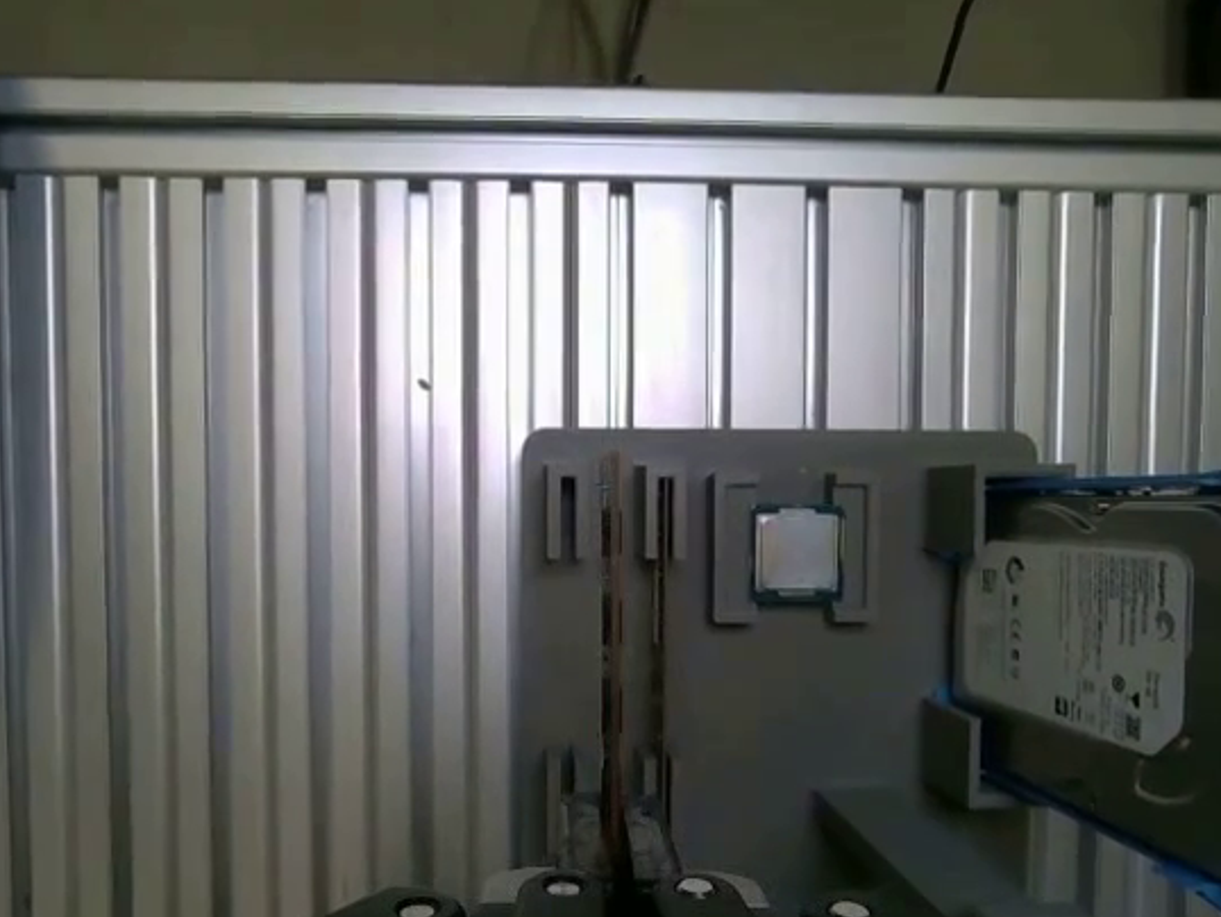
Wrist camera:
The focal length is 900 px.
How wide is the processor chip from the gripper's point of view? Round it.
3 centimeters
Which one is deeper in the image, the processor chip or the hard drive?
the processor chip
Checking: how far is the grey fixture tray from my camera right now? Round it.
35 centimeters
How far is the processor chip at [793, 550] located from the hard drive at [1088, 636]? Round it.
10 centimeters
